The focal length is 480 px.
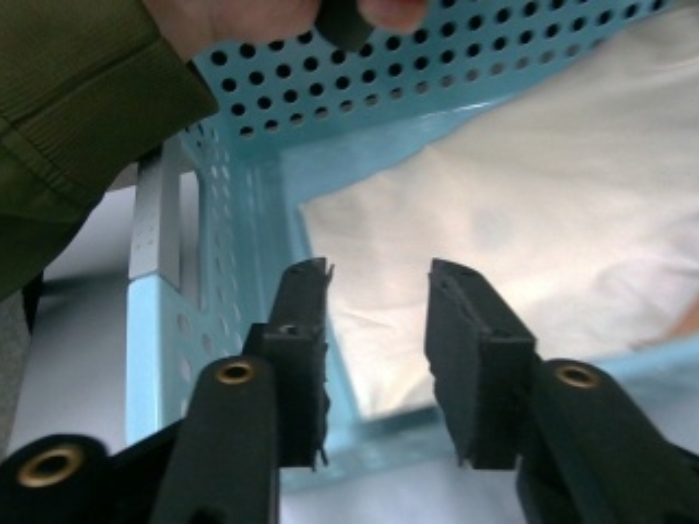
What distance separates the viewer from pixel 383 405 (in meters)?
0.197

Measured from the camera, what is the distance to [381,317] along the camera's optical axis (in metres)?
0.221

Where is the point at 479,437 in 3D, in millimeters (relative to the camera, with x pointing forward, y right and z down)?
(78, 21, 29)

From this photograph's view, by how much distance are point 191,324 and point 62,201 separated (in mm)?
60

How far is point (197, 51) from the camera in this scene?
0.173 m

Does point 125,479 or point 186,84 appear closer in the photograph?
point 125,479

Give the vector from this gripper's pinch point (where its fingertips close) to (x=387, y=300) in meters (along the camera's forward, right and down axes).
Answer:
(0.114, 0.013, 0.012)

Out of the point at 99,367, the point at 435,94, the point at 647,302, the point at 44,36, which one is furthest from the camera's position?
the point at 435,94

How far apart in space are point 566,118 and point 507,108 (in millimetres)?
32

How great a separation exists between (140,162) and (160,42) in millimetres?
52

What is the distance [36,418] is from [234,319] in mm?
110

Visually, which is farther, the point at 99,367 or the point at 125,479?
the point at 99,367

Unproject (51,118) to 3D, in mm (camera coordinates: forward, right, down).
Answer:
(140, -91, -44)

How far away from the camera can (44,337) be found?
24.6 centimetres

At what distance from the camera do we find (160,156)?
181mm

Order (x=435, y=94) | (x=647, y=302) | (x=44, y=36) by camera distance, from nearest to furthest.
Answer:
(x=44, y=36), (x=647, y=302), (x=435, y=94)

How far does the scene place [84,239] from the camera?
28.4 centimetres

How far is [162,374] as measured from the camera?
0.435ft

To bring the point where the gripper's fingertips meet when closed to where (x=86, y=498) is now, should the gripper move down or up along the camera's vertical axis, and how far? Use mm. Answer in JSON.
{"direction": "down", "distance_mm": 20}

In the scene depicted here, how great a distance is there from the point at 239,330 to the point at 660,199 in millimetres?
211

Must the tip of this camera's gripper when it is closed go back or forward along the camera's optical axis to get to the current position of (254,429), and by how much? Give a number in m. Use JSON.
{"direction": "back", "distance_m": 0.055}

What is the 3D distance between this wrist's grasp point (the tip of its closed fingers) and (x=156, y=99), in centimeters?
10.3

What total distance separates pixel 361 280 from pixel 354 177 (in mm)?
71

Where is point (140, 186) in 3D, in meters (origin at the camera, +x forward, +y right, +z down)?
(0.174, -0.078, -0.028)

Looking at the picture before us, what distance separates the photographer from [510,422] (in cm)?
7.7

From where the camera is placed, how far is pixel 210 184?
22.7 cm
